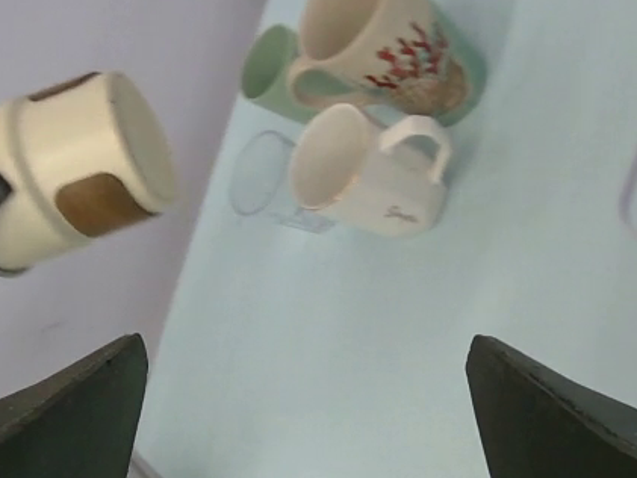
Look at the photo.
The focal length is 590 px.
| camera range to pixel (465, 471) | 40 cm |
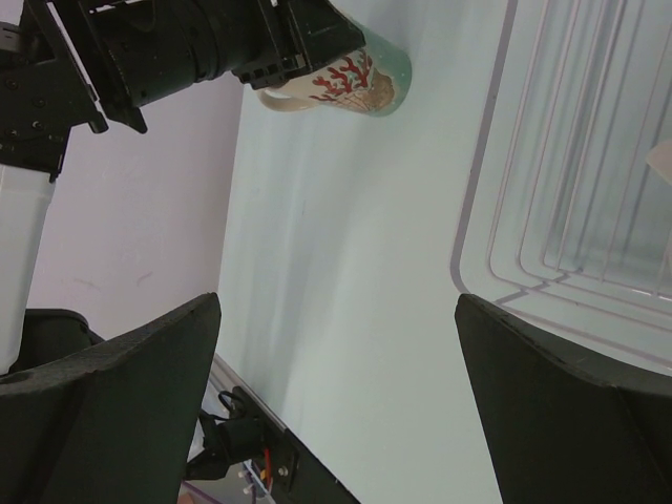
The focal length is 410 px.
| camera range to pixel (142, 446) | 9 cm |
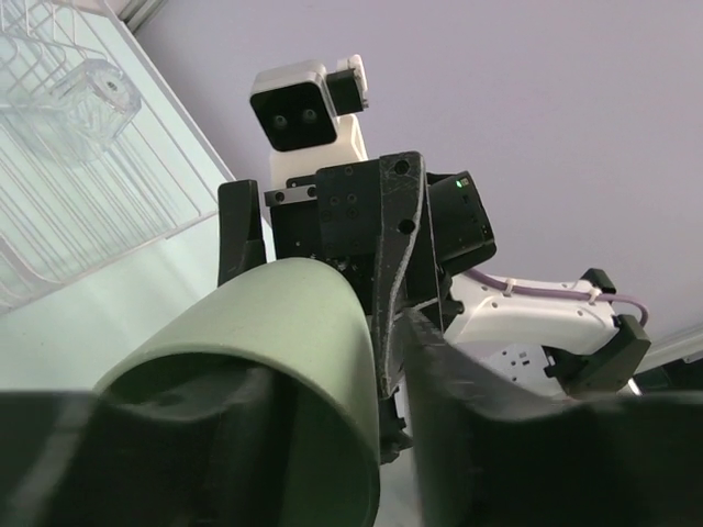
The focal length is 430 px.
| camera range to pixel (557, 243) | 77 cm |
